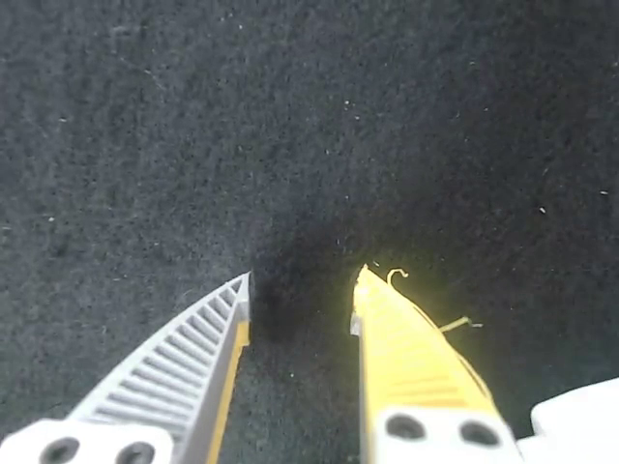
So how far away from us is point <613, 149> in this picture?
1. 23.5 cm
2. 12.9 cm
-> 2
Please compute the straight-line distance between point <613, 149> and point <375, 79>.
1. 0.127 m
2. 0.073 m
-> 2
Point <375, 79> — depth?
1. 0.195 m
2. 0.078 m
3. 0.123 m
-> 3
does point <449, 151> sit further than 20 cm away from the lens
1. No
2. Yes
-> 1
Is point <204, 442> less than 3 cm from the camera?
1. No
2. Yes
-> 1
